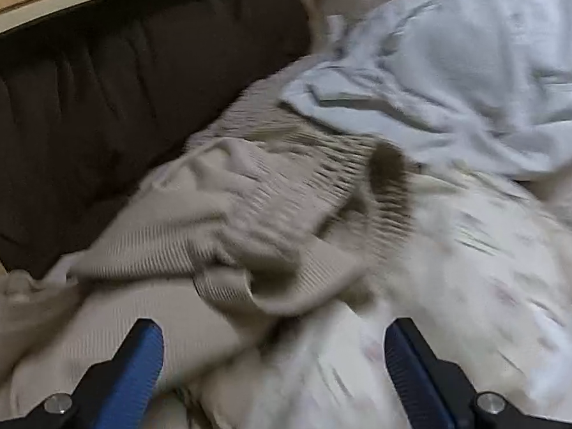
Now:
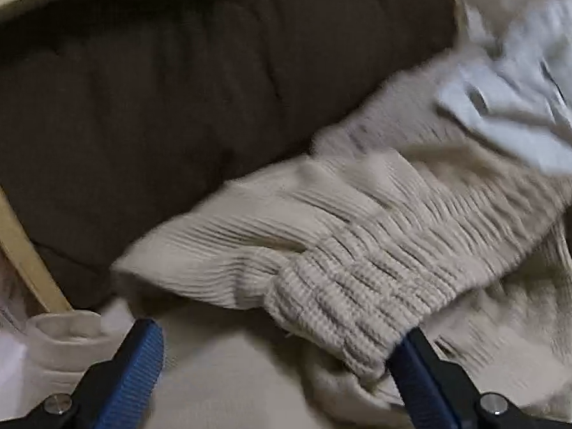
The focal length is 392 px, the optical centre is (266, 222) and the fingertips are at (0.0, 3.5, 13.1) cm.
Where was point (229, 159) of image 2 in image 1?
[117, 159]
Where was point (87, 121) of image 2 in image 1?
[12, 134]
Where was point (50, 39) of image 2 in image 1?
out of view
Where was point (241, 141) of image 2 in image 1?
[125, 144]
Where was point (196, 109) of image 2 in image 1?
[89, 121]
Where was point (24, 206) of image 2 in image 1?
out of view
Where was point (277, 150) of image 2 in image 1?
[156, 150]
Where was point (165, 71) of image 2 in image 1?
[65, 92]
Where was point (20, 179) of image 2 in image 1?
out of view
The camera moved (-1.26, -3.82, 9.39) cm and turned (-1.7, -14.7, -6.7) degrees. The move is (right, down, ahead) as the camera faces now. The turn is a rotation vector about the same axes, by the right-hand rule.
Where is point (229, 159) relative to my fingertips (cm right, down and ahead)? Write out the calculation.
In image 1: (117, 159)
Lens distortion: too large to triangulate
Estimated depth ≈ 30.5 cm
Right of the camera = (x - centre x) · depth / focal length = (229 - 266) · 30.5 / 392 = -2.9 cm
Down from the camera = (y - centre y) · depth / focal length = (159 - 222) · 30.5 / 392 = -4.9 cm
From the fingertips = (right, down, depth) - fingertips = (-2.9, -4.9, 30.5) - (0.0, 3.5, 13.1) = (-2.9, -8.4, 17.4) cm
If I closed now, would that point be between the fingertips? no
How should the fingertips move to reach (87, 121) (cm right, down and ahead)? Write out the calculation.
In image 1: (12, 134)
Lens distortion: too large to triangulate
Estimated depth ≈ 22.9 cm
Right of the camera ≈ -11.5 cm
Down from the camera ≈ -6.5 cm
From the fingertips = (right, down, depth) - fingertips = (-11.5, -6.5, 22.9) - (0.0, 3.5, 13.1) = (-11.5, -10.0, 9.8) cm
If I closed now, would that point be between the fingertips? no
